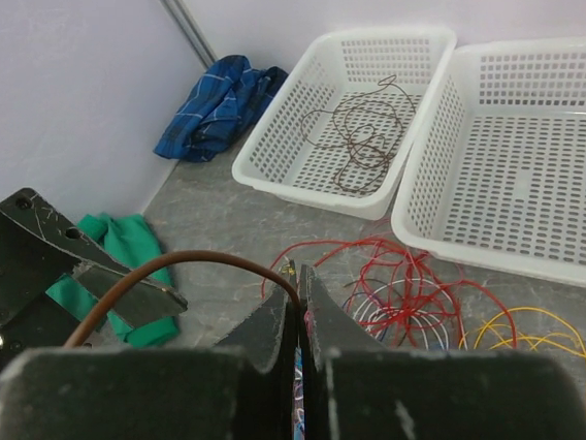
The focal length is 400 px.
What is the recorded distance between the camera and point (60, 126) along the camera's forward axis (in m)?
0.726

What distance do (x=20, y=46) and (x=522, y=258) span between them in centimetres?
78.3

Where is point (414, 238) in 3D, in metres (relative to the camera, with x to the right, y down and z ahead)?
(0.137, 0.020, 0.451)

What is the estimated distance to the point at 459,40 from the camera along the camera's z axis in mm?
624

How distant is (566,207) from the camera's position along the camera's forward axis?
50.4cm

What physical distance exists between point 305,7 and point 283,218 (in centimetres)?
38.0

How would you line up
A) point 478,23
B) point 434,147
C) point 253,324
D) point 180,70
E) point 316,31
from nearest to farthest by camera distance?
1. point 253,324
2. point 434,147
3. point 478,23
4. point 316,31
5. point 180,70

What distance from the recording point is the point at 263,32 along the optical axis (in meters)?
0.814

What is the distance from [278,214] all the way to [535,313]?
0.403 meters

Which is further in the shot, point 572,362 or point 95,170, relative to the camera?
point 95,170

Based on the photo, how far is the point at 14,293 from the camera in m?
0.217

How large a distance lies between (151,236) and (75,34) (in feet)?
1.241

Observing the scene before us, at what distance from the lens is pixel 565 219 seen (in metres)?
0.495

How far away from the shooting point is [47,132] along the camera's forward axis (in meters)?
0.713

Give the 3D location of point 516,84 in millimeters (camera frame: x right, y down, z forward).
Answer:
(333, -202, 585)

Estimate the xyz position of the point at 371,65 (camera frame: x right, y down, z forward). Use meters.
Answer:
(0.144, -0.280, 0.725)

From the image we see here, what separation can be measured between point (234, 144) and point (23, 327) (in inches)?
25.46

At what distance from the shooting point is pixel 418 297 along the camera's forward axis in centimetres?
52.1

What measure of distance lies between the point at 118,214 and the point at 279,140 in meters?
0.402

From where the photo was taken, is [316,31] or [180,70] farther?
[180,70]

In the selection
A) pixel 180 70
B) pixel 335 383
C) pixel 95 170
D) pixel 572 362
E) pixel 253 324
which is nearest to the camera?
pixel 335 383

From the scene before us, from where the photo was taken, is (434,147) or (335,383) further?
(434,147)

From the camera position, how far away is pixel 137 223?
2.496ft
